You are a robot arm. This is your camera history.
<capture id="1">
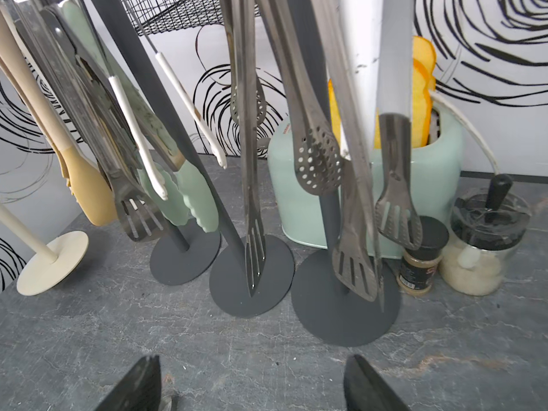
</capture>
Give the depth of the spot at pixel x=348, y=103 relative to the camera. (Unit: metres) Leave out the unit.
0.142
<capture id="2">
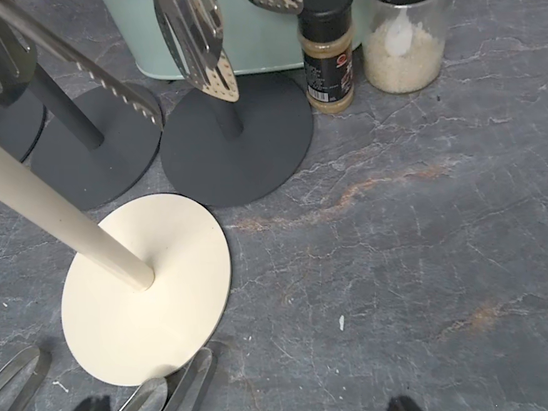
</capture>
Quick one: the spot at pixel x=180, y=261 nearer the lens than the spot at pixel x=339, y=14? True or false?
false
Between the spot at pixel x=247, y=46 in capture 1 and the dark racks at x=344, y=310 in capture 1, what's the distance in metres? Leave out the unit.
0.331
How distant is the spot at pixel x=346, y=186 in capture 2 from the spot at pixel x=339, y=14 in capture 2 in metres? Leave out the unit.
0.118
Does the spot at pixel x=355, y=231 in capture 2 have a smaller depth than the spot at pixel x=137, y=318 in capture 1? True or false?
true
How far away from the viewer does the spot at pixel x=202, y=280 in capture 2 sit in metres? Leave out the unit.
0.314
